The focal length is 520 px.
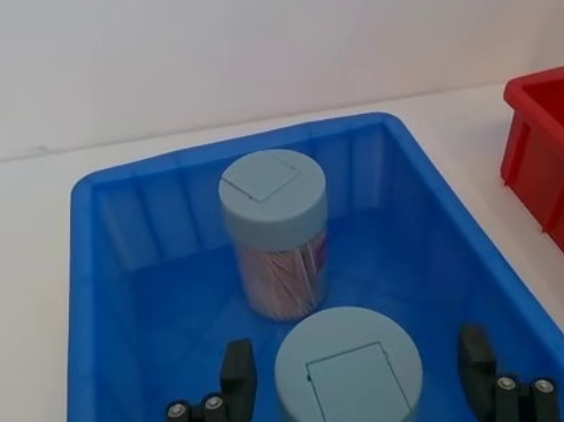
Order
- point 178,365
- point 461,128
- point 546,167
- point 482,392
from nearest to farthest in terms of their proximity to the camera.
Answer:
point 482,392 → point 178,365 → point 546,167 → point 461,128

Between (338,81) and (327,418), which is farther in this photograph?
(338,81)

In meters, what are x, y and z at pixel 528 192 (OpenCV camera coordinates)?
(0.159, -0.012, 0.321)

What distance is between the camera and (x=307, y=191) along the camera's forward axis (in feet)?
0.745

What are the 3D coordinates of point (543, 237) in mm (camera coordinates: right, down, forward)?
(162, 17, 310)

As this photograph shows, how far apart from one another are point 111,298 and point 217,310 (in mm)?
63

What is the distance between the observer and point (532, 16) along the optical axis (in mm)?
396

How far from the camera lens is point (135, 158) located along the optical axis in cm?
39.0

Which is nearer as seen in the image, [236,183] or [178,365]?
[236,183]

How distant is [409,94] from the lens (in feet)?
1.405

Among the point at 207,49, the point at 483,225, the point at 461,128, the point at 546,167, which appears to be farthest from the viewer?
the point at 461,128

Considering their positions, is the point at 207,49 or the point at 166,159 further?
the point at 207,49

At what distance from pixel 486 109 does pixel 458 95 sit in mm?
28

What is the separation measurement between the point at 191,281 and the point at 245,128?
0.153 metres

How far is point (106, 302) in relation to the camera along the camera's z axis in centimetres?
22.6

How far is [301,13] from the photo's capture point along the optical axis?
14.13 inches

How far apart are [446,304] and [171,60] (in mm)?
244

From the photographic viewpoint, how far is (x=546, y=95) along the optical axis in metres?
0.315

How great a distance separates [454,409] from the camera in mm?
237

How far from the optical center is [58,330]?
0.294 meters

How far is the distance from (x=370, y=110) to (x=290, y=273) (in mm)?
221

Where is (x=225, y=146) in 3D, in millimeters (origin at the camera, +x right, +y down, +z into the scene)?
(-29, -34, 276)

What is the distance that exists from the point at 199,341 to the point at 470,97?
301 millimetres
